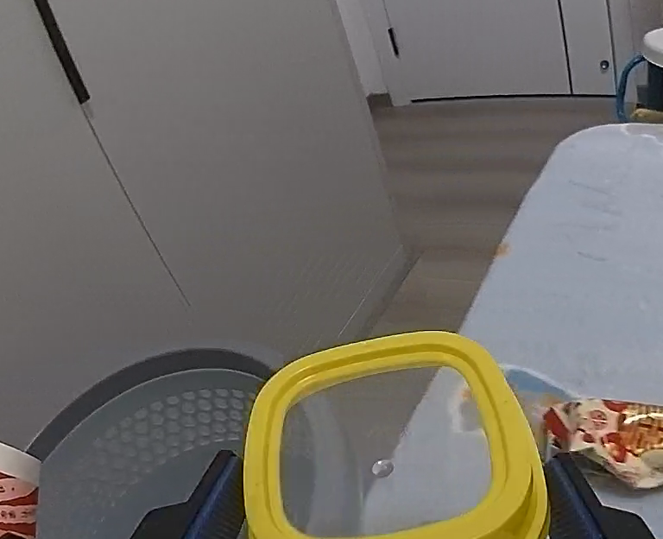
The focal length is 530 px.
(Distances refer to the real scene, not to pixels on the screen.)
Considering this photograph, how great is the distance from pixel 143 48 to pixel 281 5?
0.900ft

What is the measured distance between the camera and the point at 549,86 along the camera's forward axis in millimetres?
1661

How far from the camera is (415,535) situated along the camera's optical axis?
0.287 feet

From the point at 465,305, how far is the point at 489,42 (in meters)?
1.126

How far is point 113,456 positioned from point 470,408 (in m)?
0.279

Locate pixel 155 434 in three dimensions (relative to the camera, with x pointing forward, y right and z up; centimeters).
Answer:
(38.4, -14.0, -12.4)

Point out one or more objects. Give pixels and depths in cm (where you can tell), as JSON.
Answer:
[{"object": "bin", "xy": [118, 428], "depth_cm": 37.0}, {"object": "crumpled snack wrapper", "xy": [662, 437], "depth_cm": 18.9}, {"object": "yellow-rimmed clear lid", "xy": [394, 480]}]

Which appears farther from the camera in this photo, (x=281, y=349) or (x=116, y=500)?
(x=281, y=349)

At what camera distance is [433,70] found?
1.856 metres

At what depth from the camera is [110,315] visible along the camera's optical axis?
57.6cm

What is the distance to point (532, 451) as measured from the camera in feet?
0.322

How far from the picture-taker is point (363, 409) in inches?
34.25

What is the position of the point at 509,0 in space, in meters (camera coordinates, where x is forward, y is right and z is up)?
(1.533, 0.559, 0.912)

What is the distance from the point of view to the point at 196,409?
14.89 inches

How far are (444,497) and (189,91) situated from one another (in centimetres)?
58.5

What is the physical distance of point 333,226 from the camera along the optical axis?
3.031 feet

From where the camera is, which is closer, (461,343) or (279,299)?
(461,343)
